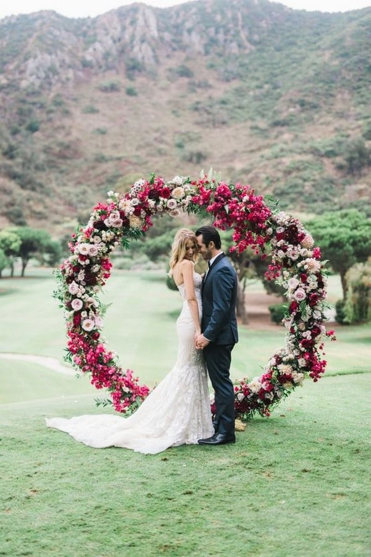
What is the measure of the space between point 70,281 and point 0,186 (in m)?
73.9

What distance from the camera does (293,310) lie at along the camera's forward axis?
6918 millimetres

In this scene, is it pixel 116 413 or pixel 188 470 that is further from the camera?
pixel 116 413

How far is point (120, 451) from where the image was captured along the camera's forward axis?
603cm

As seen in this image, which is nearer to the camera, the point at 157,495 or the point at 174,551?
the point at 174,551

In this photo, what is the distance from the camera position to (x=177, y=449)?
6082mm

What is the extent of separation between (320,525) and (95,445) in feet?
9.15

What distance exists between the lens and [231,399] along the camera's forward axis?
6309 millimetres

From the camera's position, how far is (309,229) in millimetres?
27734

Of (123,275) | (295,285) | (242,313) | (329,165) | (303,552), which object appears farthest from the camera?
(329,165)

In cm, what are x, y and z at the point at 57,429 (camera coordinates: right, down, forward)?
(-150, 177, 688)

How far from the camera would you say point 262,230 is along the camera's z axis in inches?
276

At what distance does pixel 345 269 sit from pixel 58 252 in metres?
29.0

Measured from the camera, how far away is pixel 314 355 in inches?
272

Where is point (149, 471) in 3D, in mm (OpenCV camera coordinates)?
(-331, 1763, 5363)

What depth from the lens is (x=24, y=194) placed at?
7625 cm

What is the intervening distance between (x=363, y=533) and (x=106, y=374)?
3974 mm

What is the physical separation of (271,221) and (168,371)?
30.7 feet

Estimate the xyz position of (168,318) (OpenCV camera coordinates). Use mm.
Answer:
(-852, 1998, 29359)

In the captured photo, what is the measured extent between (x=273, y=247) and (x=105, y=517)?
3.81m

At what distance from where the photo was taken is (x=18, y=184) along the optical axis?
79438 mm

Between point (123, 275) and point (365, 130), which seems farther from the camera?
point (365, 130)

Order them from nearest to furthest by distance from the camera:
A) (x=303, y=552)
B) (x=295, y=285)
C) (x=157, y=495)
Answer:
(x=303, y=552), (x=157, y=495), (x=295, y=285)
